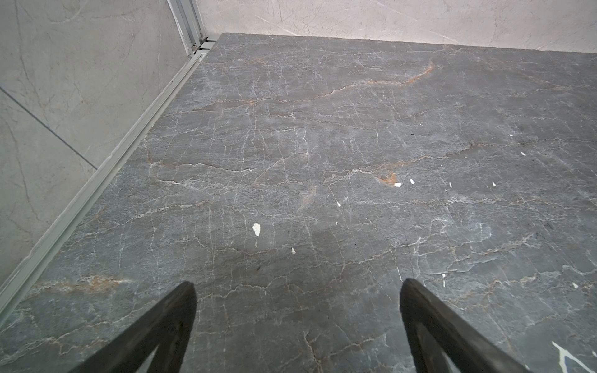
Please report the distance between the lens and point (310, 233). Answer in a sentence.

It's about 168 millimetres away.

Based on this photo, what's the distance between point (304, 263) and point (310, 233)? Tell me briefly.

approx 22 millimetres

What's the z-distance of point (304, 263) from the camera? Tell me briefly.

156 millimetres.

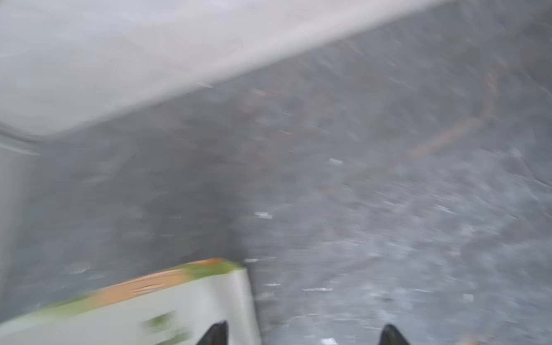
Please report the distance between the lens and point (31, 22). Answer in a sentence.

It's about 427 millimetres away.

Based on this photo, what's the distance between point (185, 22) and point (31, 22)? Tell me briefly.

approx 214 millimetres

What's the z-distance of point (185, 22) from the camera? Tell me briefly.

405 millimetres.

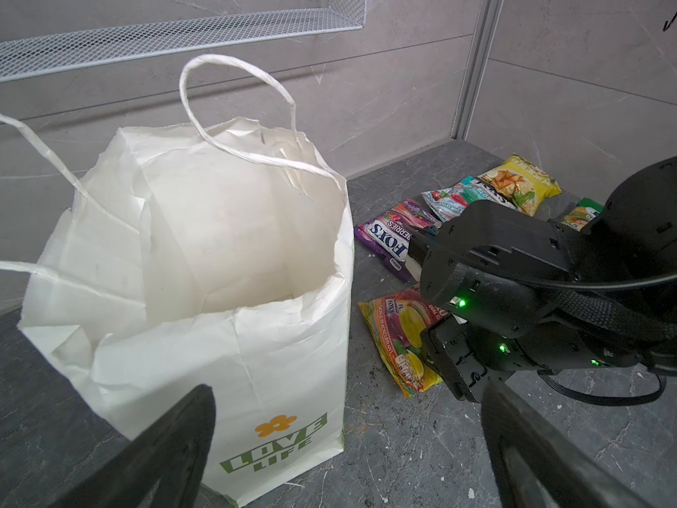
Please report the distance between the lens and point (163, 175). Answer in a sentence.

It's about 263 millimetres away.

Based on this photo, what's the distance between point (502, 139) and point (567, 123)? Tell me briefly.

approx 151 millimetres

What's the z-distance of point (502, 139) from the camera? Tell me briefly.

737 millimetres.

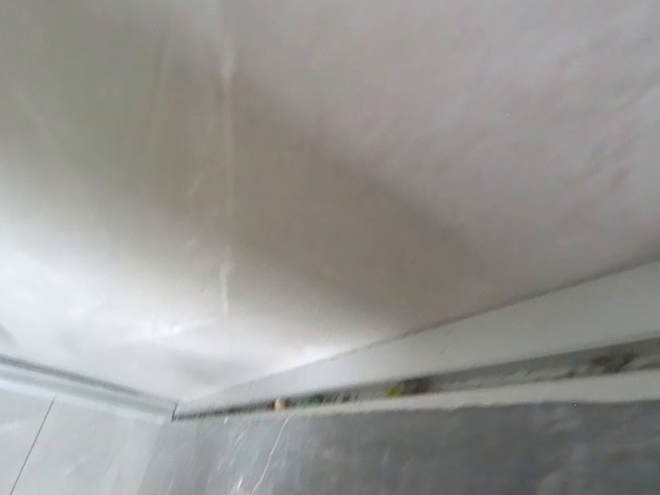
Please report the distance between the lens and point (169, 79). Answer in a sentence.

It's about 107 millimetres away.

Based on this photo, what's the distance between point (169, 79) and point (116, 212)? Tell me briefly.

approx 87 millimetres

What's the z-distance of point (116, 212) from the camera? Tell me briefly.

181 millimetres.

